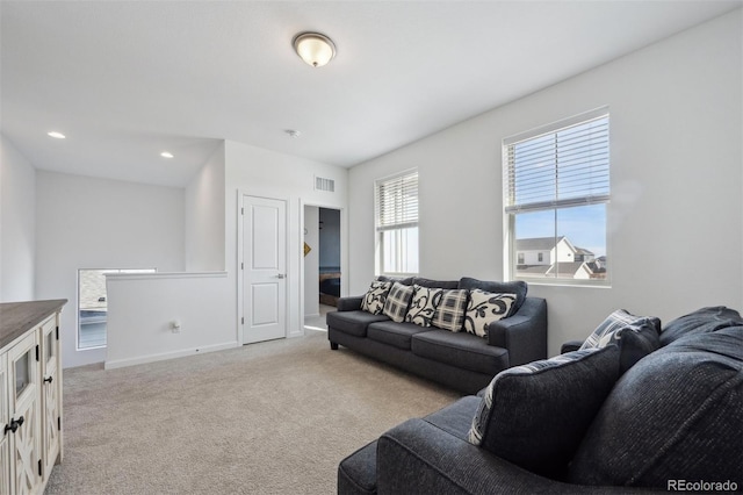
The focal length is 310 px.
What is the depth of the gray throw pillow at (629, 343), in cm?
108.5
